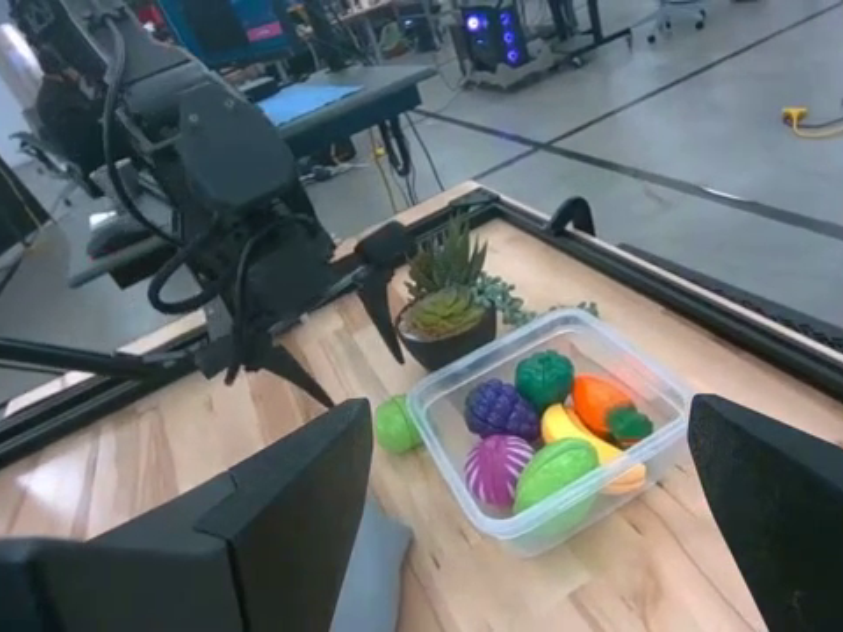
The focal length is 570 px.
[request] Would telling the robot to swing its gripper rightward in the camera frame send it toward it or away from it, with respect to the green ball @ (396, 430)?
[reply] Away from it
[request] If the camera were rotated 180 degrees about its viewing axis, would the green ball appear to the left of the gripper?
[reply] No
